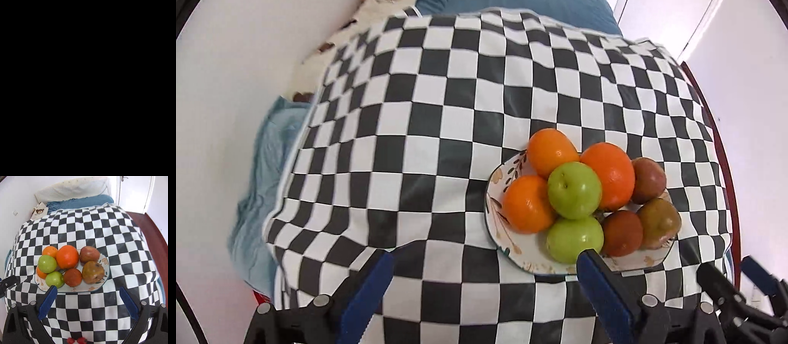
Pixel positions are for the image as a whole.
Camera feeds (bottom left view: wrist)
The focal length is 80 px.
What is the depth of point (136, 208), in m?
1.43
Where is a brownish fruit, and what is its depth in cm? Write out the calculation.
Location: (93, 272)
Edges: (81, 272), (104, 272)
Size in pixels = 104 - 81 = 23 px
Real size ≈ 6.5 cm
Depth = focal length * real size / size in pixels = 80 * 6.5 / 23 = 22.6 cm
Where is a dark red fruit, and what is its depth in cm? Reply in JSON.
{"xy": [72, 277], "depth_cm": 21.9}
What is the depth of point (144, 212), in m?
1.49
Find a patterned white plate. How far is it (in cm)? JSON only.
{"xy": [103, 260], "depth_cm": 27.6}
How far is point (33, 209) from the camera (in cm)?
101.8
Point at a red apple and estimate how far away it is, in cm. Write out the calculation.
Location: (89, 254)
Edges: (79, 255), (99, 252)
Size in pixels = sqrt((99 - 79)^2 + (255 - 252)^2) = 20 px
Real size ≈ 6.6 cm
Depth = focal length * real size / size in pixels = 80 * 6.6 / 20 = 26.4 cm
